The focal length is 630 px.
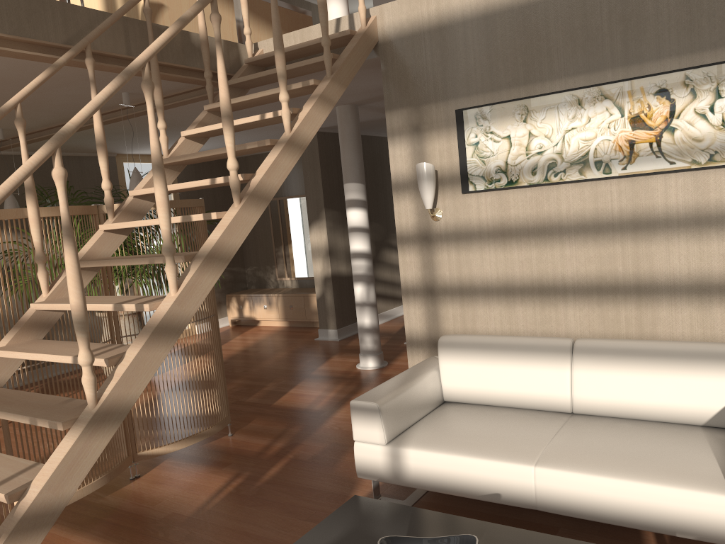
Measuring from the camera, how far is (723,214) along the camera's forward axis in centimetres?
302

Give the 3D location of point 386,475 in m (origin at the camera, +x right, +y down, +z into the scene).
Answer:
(0.11, 0.95, 2.94)

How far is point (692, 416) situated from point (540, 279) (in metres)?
1.09

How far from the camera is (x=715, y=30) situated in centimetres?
294

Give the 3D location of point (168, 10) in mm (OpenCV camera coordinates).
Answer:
(-1593, -2144, 5145)

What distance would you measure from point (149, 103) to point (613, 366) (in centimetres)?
234

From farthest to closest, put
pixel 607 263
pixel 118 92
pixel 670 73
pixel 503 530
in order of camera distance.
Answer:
pixel 118 92 → pixel 607 263 → pixel 670 73 → pixel 503 530

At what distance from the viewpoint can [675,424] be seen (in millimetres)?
2787

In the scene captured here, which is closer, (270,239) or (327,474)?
(327,474)

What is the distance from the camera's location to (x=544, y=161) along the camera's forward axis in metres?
3.43

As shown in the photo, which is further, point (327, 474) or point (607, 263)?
point (327, 474)

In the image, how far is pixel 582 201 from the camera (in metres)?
3.37

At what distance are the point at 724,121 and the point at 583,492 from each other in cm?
185

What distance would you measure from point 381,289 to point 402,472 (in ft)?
17.1

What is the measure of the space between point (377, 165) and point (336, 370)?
10.4 ft

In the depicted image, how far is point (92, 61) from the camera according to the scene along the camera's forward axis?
3.27 metres

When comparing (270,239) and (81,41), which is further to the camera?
(270,239)

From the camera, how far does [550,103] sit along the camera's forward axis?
3372mm

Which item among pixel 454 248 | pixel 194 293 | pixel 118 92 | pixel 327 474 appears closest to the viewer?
pixel 194 293

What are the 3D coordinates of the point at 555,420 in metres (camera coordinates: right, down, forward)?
(0.91, 0.70, 2.97)

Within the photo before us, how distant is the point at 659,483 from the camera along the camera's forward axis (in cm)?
230

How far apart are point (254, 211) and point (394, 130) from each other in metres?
1.36

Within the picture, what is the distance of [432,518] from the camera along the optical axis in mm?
2358
